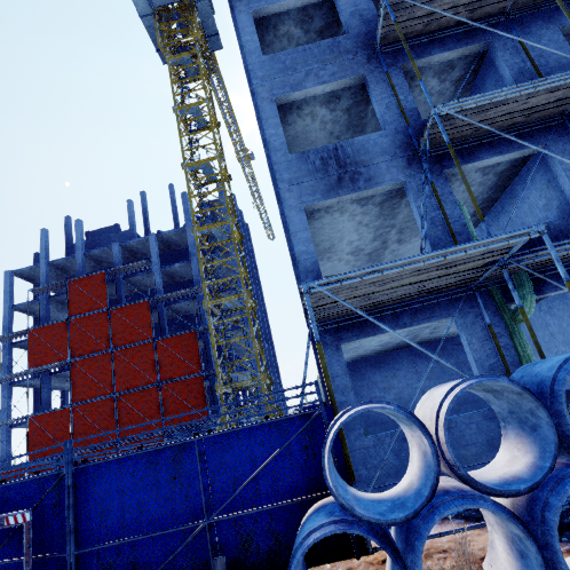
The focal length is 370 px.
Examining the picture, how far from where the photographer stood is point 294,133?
14.0 metres

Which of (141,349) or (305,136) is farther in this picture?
(141,349)

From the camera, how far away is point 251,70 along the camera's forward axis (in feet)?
40.1

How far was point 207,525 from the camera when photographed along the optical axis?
502cm

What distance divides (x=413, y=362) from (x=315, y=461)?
1225 centimetres

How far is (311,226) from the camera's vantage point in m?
12.4

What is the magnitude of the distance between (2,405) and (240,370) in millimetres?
22888

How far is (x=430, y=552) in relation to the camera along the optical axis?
4.53m

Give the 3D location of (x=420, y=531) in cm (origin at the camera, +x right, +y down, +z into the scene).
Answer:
(132, 240, 342)

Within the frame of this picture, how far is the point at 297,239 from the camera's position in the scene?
10.0 meters

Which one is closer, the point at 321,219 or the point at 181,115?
the point at 321,219

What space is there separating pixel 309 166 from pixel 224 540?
30.1ft

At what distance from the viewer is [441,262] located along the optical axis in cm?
671

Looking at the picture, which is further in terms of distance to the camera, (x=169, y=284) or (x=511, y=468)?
(x=169, y=284)

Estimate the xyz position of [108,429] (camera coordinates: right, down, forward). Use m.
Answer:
(-14.91, 12.29, 30.86)

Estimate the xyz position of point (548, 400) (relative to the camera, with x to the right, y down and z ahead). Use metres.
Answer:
(2.84, 1.24, 3.82)

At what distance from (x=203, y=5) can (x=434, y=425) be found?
36.7 meters

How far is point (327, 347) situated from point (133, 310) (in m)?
29.4

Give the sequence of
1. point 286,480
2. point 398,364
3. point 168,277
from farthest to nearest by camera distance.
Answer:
point 168,277 > point 398,364 > point 286,480

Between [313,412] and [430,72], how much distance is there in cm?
1254

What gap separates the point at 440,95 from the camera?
1373 cm

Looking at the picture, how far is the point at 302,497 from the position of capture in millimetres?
5002

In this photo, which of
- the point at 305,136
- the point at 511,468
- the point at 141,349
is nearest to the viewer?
the point at 511,468
